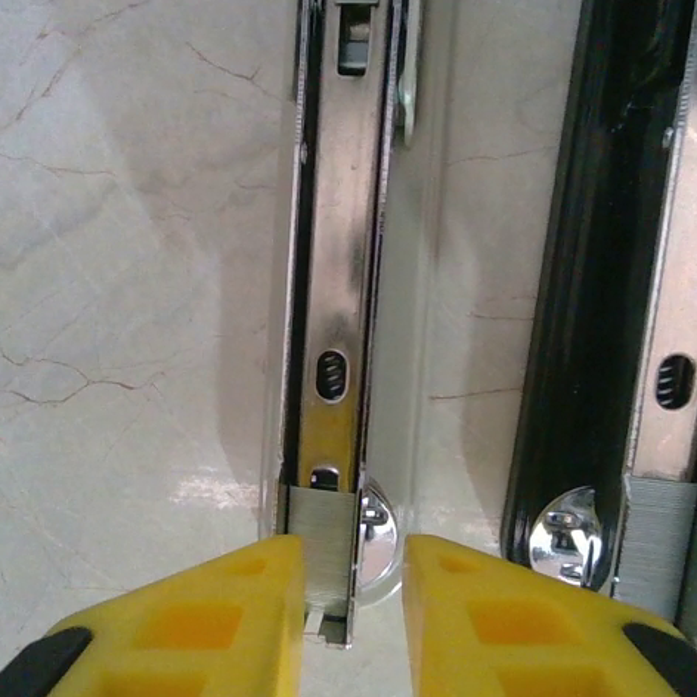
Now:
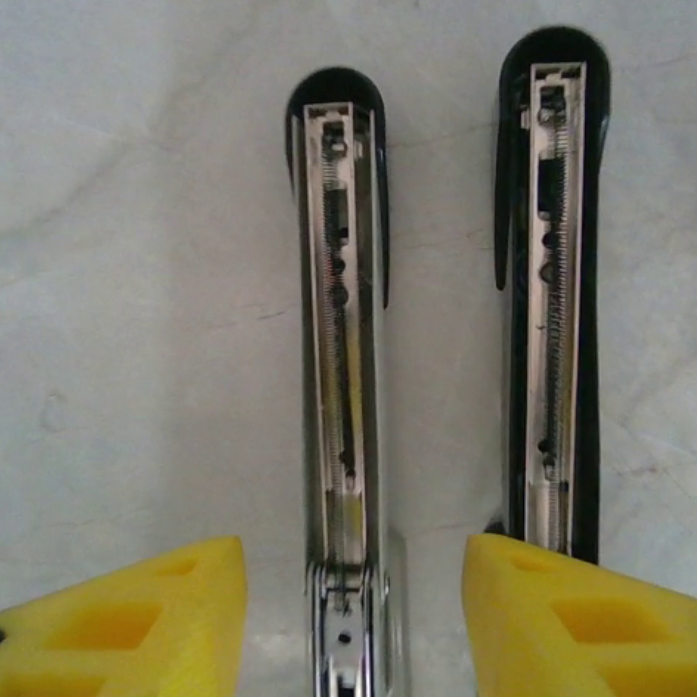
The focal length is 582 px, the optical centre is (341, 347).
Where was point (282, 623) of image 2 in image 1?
[251, 63]
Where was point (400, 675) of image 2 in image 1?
[435, 143]
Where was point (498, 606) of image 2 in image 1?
on the gripper
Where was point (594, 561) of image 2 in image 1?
on the gripper
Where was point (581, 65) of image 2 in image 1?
out of view
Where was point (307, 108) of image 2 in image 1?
out of view
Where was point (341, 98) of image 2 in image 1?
out of view
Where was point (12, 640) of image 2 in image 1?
on the gripper
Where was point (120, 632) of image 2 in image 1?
on the gripper
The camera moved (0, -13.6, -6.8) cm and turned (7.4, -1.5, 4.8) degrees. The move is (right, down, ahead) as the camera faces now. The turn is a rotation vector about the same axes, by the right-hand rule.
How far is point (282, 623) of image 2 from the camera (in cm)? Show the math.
In image 1: (251, 63)
Lens distortion: small
With the camera's turn undone = (251, 63) rotated by (-7.4, 1.5, -4.8) degrees = (252, 159)
Parallax in y = 159 - 623 = -464 px
Pixels from centre = 159 - 347 = -188 px
Depth = (focal length · move down - pixels from centre · move ahead) / parallax = (582 · (-13.6) - (-188) · (-6.8)) / (-464) = (-7915.2 - 1278.4) / (-464) = -9193.6 / (-464) = 19.8 cm
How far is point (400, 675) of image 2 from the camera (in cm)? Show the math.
In image 1: (435, 143)
Lens distortion: small
With the camera's turn undone = (435, 143) rotated by (-7.4, 1.5, -4.8) degrees = (433, 216)
Parallax in y = 216 - 675 = -459 px
Pixels from centre = 216 - 347 = -131 px
Depth = (focal length · move down - pixels from centre · move ahead) / parallax = (582 · (-13.6) - (-131) · (-6.8)) / (-459) = (-7915.2 - 890.8) / (-459) = -8806 / (-459) = 19.2 cm
